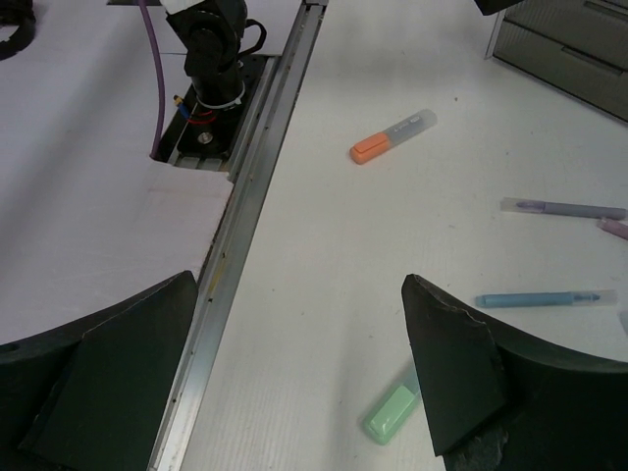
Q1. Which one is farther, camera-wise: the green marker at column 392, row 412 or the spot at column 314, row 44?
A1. The spot at column 314, row 44

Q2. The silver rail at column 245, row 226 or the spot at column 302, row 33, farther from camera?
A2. The spot at column 302, row 33

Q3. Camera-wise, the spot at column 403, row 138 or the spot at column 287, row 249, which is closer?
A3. The spot at column 287, row 249

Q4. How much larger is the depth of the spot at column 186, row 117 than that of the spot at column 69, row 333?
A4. ~40.9 cm

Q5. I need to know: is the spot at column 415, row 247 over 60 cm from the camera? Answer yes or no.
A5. No

